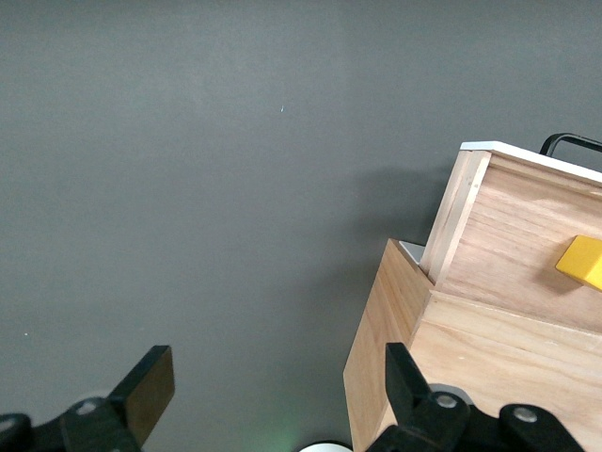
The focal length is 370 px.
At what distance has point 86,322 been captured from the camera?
2.039 ft

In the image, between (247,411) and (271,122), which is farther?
(247,411)

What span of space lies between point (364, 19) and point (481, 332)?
0.42 metres

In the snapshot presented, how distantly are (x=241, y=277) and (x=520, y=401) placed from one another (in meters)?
0.41

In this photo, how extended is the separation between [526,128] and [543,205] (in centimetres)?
16.6

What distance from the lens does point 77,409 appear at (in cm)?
10.3

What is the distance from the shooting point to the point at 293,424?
0.67 meters

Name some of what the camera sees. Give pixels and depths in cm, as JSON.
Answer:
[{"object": "block", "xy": [581, 264], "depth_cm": 40.5}]

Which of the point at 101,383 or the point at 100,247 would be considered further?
the point at 101,383

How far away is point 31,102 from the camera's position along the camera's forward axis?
20.80 inches

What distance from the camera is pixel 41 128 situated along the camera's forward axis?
53.8cm

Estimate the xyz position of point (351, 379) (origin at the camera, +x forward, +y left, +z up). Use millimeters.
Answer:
(578, -75, -237)

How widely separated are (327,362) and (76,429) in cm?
57.4

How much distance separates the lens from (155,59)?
20.12 inches

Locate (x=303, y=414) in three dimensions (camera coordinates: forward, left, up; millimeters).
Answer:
(662, 1, -337)

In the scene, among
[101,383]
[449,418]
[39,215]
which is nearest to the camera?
[449,418]

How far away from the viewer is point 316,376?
64.0 cm

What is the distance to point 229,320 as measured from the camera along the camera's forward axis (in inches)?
24.21
